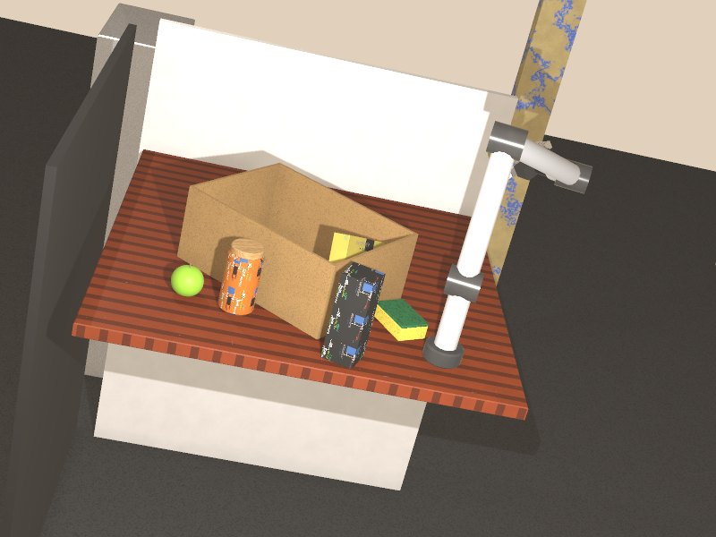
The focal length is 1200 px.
Depth of the box at (353, 315) from the viewer?
Answer:
Around 7.6 ft.
From the camera's viewpoint, is point (195, 176) closer in than the jar at (242, 277)?
Answer:
Nope.
Can you tell how far point (229, 275) is from the camera?
Answer:
Around 7.9 ft.
What depth does the camera see the sponge at (401, 319) at?
Answer:
Around 8.2 ft.
What's the camera's distance to point (364, 230)?
Answer:
Around 8.7 ft.
